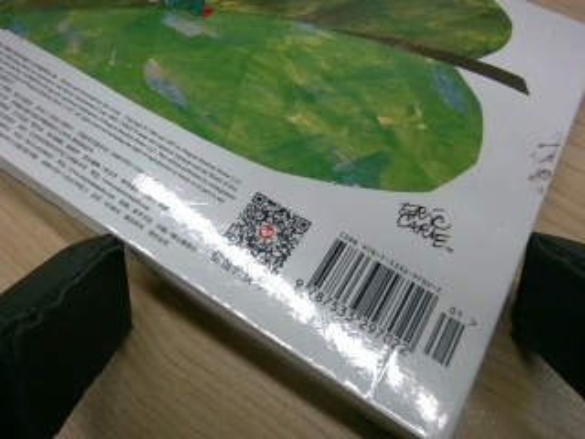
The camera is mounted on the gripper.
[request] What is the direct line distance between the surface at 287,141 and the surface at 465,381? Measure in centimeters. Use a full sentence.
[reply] In the real scene, the surface at 287,141 and the surface at 465,381 are separated by 5.9 cm, point to point.
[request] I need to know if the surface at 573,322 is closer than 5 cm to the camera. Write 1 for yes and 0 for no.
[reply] 0
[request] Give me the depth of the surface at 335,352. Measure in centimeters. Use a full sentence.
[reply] The surface at 335,352 sits 7.1 cm from the camera.
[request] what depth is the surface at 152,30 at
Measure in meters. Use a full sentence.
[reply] The surface at 152,30 appears at a camera distance of 0.101 m.
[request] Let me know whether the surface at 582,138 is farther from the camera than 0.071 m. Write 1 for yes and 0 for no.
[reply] 1
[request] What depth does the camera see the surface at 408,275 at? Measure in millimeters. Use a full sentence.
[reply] In camera coordinates, the surface at 408,275 has a depth of 75 mm.
